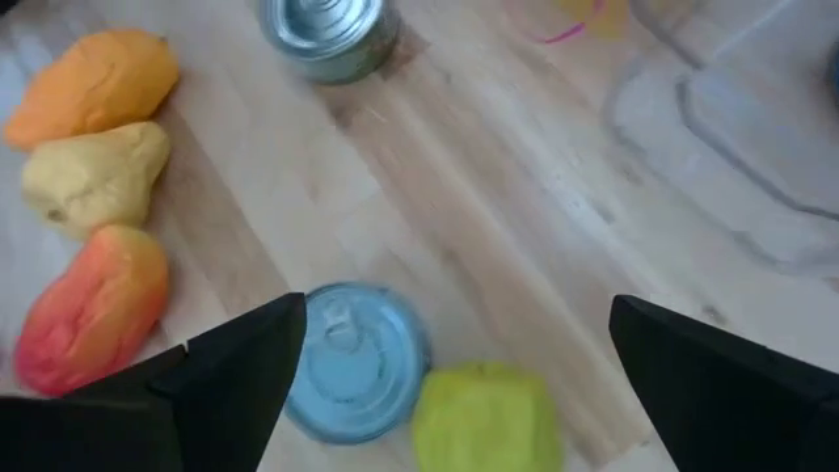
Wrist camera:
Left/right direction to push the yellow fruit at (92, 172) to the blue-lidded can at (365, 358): right.
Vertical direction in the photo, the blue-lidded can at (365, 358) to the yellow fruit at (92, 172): up.
